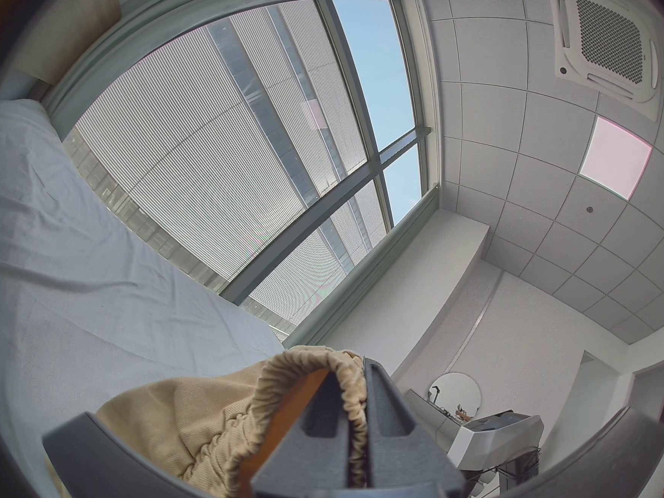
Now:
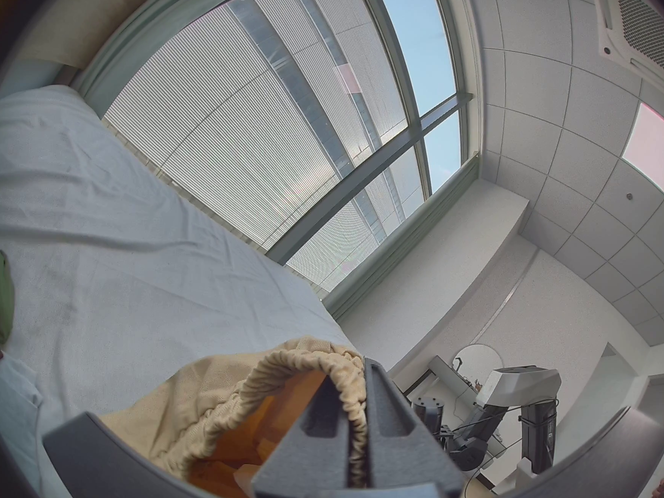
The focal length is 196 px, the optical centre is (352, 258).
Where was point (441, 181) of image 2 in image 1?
[402, 213]
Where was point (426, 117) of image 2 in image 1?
[385, 152]
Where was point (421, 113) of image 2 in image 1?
[380, 148]
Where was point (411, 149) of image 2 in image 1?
[371, 182]
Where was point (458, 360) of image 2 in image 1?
[435, 388]
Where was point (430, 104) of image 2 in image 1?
[389, 139]
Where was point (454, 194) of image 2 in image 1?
[416, 225]
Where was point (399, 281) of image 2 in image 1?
[365, 316]
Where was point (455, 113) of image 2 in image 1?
[414, 147]
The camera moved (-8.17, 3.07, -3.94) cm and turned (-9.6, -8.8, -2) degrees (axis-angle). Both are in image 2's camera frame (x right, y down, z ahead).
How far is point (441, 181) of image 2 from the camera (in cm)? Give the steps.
In image 1: (402, 213)
Lens distortion: too large to triangulate
Depth ≈ 227.0 cm
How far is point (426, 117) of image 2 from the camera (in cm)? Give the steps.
In image 1: (385, 152)
Lens distortion: too large to triangulate
Depth ≈ 152.5 cm
